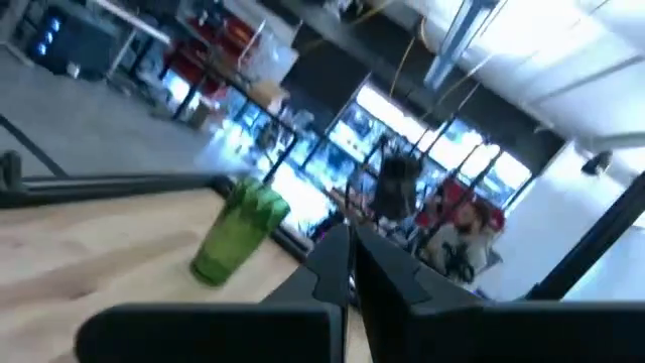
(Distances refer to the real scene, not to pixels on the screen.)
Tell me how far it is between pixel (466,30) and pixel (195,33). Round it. 3.1 metres
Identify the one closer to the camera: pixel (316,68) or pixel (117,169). Pixel (117,169)
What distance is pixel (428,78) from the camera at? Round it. 4.0 metres
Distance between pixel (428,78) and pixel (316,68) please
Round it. 1.4 metres
